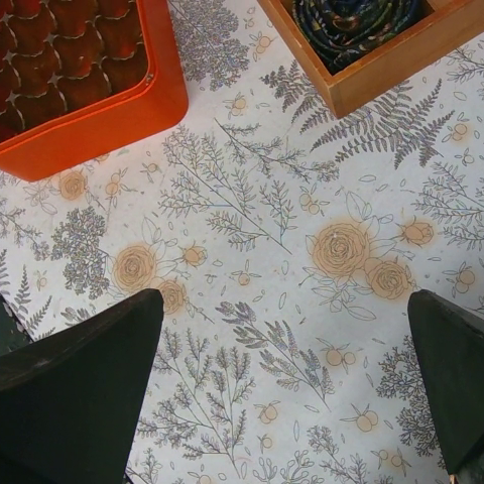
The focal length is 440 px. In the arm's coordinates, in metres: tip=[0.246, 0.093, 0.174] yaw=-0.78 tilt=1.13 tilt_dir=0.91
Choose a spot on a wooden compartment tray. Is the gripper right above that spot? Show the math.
Wooden compartment tray: pixel (417, 54)
Going straight down, the gripper lands at: (345, 327)
Gap right in the image: about 0.062 m
Gap up in the image: about 0.192 m
Image right, in the arm's axes = (cos(yaw), sin(yaw)) = (cos(-0.78), sin(-0.78)) = (0.711, -0.703)
Image up, in the arm's axes = (-sin(yaw), cos(yaw)) = (0.703, 0.711)
Move = gap right * image right + gap up * image up = 0.062 * (0.711, -0.703) + 0.192 * (0.703, 0.711) = (0.179, 0.093) m
Goal = tip + move = (0.246, 0.093) + (0.179, 0.093) = (0.425, 0.186) m
Distance to move = sqrt(0.179^2 + 0.093^2) = 0.202 m
Lined up (within 0.02 m)? 0.202 >= 0.02, so no
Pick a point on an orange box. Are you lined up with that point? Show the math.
Orange box: pixel (145, 110)
Going straight down, the gripper lands at: (345, 327)
Gap right in the image: about -0.150 m
Gap up in the image: about 0.171 m
Image right, in the arm's axes = (cos(yaw), sin(yaw)) = (cos(-0.78), sin(-0.78)) = (0.711, -0.703)
Image up, in the arm's axes = (-sin(yaw), cos(yaw)) = (0.703, 0.711)
Move = gap right * image right + gap up * image up = -0.150 * (0.711, -0.703) + 0.171 * (0.703, 0.711) = (0.014, 0.227) m
Goal = tip + move = (0.246, 0.093) + (0.014, 0.227) = (0.260, 0.320) m
Distance to move = sqrt(0.014^2 + 0.227^2) = 0.227 m
Lined up (within 0.02 m)? 0.227 >= 0.02, so no
